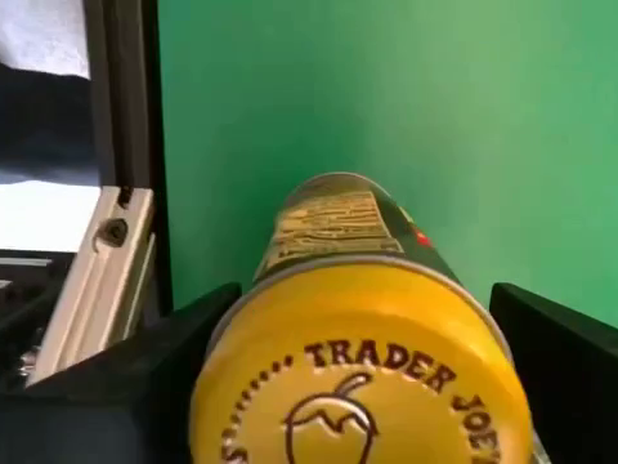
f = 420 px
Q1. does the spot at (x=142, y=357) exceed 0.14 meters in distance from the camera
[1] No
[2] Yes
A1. 1

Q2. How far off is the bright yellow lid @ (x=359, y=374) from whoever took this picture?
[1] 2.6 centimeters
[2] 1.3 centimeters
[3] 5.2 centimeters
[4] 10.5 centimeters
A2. 3

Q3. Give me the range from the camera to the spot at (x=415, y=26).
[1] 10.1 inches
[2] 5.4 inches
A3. 2

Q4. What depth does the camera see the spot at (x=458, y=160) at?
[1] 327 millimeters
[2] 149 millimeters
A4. 2

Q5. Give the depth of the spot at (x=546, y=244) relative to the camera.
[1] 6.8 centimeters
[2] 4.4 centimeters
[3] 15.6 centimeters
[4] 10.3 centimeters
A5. 3

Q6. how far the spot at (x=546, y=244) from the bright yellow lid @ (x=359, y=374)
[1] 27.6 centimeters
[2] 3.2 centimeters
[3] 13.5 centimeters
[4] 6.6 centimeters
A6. 3

